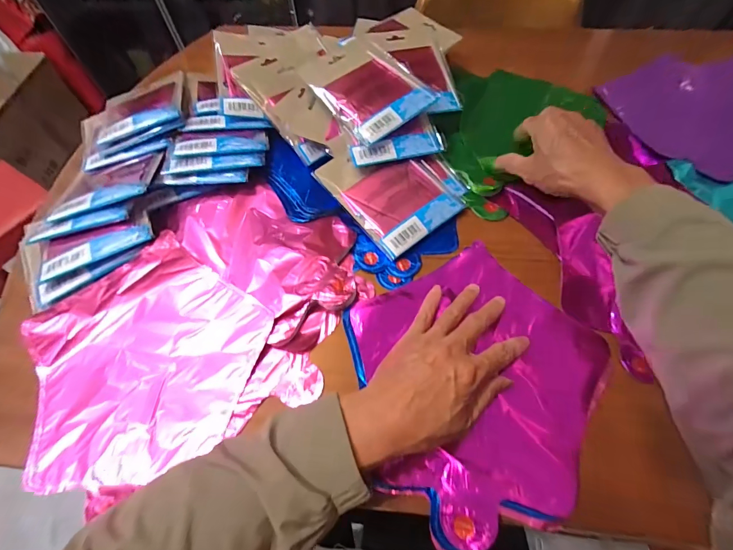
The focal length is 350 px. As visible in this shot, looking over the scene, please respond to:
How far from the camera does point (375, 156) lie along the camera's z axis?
423 millimetres

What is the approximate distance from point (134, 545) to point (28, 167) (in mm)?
1572

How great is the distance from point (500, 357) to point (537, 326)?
73 millimetres

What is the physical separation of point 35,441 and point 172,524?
0.189 meters

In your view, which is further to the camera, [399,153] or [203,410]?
[399,153]

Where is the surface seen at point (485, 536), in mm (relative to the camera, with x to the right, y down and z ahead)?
(91, 198, 266)

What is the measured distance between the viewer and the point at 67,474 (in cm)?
30.3

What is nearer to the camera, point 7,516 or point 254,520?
point 254,520

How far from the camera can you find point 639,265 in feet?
0.885

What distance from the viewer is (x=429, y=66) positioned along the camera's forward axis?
1.608ft

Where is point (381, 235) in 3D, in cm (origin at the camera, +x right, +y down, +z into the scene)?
(1.7, -4.5, 39.9)

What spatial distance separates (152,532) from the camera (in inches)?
9.08

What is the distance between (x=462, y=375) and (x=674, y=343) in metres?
0.151

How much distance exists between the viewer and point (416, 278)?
1.267 feet

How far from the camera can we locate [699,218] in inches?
9.88

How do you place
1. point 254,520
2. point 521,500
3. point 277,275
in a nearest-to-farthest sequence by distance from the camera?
point 254,520 → point 521,500 → point 277,275

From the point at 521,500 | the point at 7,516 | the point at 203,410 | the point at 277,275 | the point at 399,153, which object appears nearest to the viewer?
the point at 521,500

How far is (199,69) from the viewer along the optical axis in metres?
0.528

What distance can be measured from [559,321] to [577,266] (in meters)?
0.074

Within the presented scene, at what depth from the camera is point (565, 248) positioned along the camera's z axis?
1.279 feet

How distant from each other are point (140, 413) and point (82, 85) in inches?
76.05

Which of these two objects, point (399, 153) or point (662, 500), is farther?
point (399, 153)

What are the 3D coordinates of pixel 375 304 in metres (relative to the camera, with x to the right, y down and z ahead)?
(0.009, 0.031, 0.370)
